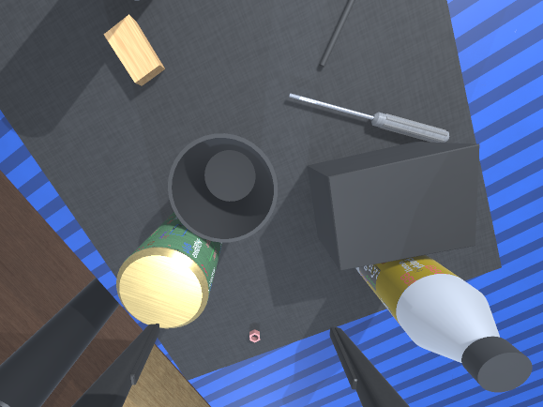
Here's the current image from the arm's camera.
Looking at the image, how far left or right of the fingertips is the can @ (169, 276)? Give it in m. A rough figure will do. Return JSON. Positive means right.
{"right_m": -0.05}
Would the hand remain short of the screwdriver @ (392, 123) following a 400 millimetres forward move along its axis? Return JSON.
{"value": false}
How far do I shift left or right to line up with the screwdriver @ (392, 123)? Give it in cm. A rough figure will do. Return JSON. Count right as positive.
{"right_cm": 14}
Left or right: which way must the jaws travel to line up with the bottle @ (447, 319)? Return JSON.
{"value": "right"}
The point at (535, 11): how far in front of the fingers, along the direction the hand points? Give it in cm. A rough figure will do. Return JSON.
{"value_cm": 19}
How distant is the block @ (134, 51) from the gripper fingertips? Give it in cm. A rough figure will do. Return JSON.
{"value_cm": 25}
